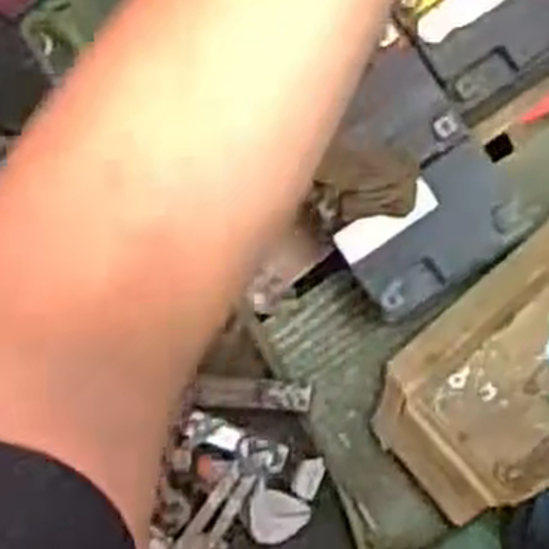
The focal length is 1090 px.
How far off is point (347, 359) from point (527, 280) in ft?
0.487

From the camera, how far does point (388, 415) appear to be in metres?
0.734

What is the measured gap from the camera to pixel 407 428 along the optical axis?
719 millimetres

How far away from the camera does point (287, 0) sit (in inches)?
12.69

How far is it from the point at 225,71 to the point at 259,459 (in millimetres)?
497

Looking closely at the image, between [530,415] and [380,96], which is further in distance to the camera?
[530,415]

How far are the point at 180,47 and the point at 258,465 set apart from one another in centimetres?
50.1

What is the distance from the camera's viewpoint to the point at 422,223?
674 mm

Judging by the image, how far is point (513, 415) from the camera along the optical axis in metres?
0.751

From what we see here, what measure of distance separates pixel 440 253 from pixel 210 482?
0.237 m

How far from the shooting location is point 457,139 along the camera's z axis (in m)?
0.674

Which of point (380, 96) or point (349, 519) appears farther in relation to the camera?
point (349, 519)

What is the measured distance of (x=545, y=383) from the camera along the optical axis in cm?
74.6

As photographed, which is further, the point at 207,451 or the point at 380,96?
the point at 207,451

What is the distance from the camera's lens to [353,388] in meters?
0.780

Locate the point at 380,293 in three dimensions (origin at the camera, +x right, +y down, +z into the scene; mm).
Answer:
(66, 12, 680)

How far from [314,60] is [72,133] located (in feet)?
0.248

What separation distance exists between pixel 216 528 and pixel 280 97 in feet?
1.644

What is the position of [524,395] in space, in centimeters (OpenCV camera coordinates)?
(17.4, 8.5, 74.9)

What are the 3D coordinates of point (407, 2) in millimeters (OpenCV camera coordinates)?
(85, -175, 698)

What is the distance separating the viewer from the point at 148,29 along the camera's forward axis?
33.1 cm
